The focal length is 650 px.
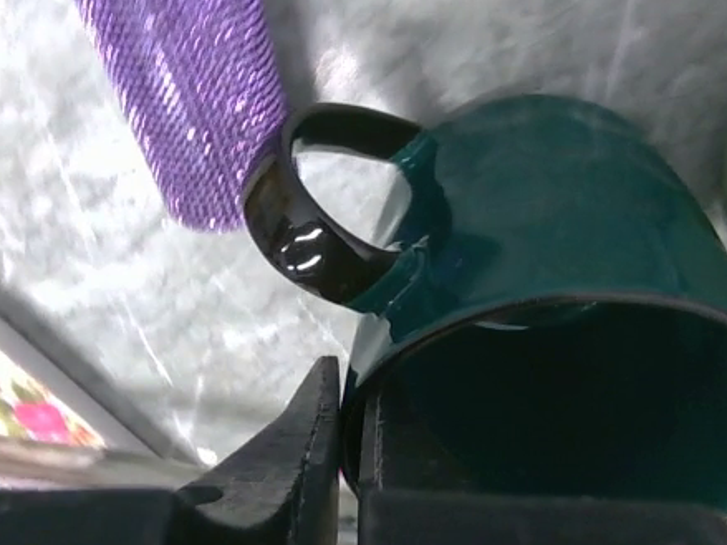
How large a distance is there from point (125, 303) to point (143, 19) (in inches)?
4.97

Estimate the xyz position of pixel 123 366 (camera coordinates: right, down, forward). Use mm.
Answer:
(-95, 37, 259)

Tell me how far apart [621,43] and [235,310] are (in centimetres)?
14.8

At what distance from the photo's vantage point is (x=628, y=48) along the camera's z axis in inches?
6.20

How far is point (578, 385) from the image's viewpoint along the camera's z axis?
0.170 meters

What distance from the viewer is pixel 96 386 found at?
10.57 inches

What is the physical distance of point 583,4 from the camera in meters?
0.152

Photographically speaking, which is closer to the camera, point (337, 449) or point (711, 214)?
point (337, 449)

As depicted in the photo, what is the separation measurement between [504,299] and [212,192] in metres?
0.084

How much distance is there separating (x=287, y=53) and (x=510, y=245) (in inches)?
3.43

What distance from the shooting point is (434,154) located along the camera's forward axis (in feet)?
0.520

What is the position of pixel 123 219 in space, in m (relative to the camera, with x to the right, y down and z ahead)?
(-0.077, -0.017, 0.210)

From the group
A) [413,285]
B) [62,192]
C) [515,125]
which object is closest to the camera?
[413,285]

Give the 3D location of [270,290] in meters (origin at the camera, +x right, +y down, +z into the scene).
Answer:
(-0.031, 0.006, 0.223)

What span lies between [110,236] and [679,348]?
17.4 centimetres

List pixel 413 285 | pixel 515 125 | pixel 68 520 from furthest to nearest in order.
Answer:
pixel 515 125 > pixel 413 285 > pixel 68 520

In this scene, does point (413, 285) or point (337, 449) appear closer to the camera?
point (337, 449)

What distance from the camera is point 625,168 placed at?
0.444ft

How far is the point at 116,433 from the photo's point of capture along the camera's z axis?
272 mm

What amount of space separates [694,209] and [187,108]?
11.2 centimetres

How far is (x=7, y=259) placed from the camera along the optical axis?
228 mm

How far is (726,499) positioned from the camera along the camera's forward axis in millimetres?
130

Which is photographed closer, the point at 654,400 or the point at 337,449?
the point at 337,449
